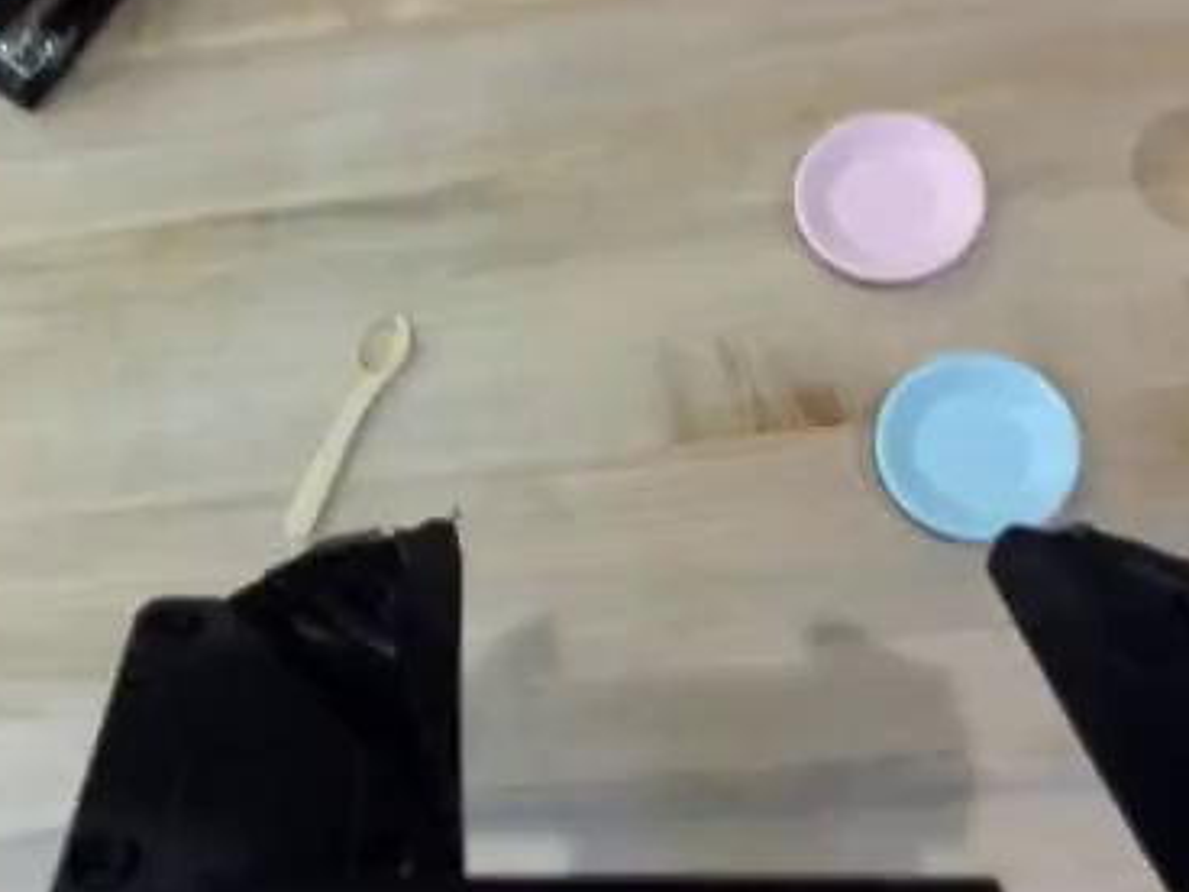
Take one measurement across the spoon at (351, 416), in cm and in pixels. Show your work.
Actual size ~ 11.1 cm
Edge pixels: (291, 539), (400, 319)
Size in the image = sqrt((400 - 291)**2 + (539 - 319)**2) = 246 px
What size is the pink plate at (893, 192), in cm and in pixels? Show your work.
Actual size ~ 7.8 cm
Edge pixels: (796, 198), (983, 198)
Size in the image = 983 - 796 = 187 px
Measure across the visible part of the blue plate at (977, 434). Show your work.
Actual size ~ 8.1 cm
Edge pixels: (881, 475), (1075, 413)
Size in the image = sqrt((1075 - 881)**2 + (475 - 413)**2) = 204 px
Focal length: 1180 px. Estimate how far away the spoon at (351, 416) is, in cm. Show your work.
Distance from the camera = focal length * actual size / size in the image = 1180 * 11.1 / 246 = 53.2 cm
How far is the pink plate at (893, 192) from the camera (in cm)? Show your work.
Distance from the camera = focal length * actual size / size in the image = 1180 * 7.8 / 187 = 49.2 cm
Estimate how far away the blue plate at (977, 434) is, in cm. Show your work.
Distance from the camera = focal length * actual size / size in the image = 1180 * 8.1 / 204 = 46.9 cm
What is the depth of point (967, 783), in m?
0.460
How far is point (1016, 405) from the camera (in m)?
0.483
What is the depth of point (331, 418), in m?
0.528
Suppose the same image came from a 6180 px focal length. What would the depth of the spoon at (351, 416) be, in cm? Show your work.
Distance from the camera = focal length * actual size / size in the image = 6180 * 11.1 / 246 = 278.9 cm
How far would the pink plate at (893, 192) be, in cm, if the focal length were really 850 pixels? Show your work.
Distance from the camera = focal length * actual size / size in the image = 850 * 7.8 / 187 = 35.5 cm
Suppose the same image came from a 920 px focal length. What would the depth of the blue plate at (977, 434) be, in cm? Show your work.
Distance from the camera = focal length * actual size / size in the image = 920 * 8.1 / 204 = 36.5 cm
